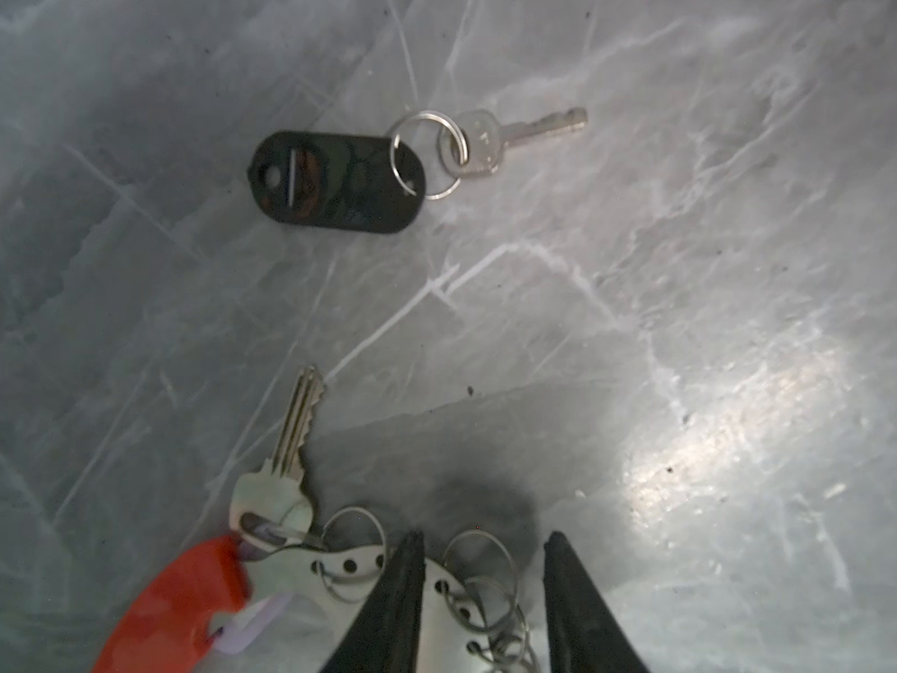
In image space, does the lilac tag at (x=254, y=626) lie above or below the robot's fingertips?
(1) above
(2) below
2

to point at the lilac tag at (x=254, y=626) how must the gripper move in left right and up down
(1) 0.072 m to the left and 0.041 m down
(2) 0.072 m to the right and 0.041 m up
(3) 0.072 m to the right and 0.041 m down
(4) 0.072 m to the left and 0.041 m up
1

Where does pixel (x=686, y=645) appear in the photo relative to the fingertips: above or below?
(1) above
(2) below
2

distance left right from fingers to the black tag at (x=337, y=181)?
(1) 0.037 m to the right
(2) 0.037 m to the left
2

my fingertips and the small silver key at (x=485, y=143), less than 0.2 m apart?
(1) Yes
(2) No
1

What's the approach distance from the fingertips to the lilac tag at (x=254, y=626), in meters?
0.008 m.

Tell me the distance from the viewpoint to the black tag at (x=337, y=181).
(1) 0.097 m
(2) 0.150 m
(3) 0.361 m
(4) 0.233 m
1

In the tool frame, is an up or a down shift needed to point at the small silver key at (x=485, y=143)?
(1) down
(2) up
2

